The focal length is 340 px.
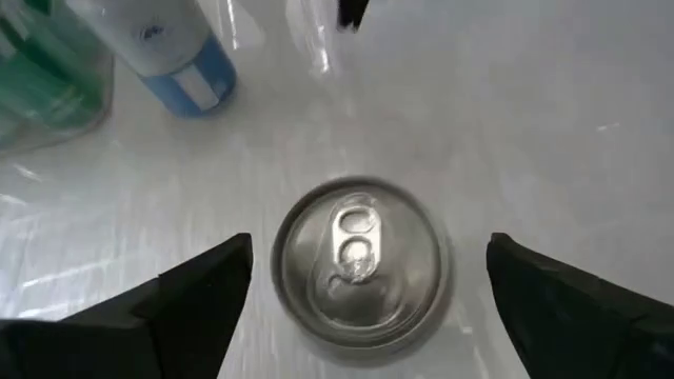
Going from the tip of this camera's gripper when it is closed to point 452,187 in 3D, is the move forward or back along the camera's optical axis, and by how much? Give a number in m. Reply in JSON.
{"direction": "forward", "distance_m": 0.137}

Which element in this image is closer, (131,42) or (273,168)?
(131,42)

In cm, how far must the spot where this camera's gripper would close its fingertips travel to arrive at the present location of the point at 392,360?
13.3

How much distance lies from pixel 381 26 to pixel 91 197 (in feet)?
0.951

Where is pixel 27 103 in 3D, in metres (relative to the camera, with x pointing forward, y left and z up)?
(0.259, 0.239, 0.068)

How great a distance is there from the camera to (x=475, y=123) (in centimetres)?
26.3

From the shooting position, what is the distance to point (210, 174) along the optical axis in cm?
27.3

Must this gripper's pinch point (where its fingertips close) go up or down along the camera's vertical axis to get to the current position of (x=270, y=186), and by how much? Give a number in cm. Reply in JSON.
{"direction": "up", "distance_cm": 2.4}

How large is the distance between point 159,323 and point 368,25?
0.314 m

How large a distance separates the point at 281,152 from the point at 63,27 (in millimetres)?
199

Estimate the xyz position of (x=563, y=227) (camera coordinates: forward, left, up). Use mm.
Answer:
(227, -151, -24)

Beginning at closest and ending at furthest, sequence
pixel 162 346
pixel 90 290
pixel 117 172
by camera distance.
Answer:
pixel 162 346 < pixel 90 290 < pixel 117 172

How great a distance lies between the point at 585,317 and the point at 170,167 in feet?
0.942

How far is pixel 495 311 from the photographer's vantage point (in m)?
0.213

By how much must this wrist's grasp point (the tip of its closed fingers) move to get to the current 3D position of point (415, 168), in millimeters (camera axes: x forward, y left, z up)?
(145, -46, 37)

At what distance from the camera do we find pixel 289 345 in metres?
0.219

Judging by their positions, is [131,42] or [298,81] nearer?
[131,42]

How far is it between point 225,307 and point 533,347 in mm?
77

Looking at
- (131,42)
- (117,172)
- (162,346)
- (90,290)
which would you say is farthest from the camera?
(117,172)

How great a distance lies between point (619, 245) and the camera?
0.219m

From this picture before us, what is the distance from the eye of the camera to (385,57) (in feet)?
0.973

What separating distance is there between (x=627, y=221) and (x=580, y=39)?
0.157 metres

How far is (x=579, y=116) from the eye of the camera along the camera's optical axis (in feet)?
0.836

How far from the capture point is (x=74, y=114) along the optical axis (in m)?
0.284

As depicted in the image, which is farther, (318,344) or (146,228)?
(146,228)

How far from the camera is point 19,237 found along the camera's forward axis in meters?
0.271

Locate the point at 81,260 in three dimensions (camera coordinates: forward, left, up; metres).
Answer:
(0.257, 0.196, -0.052)
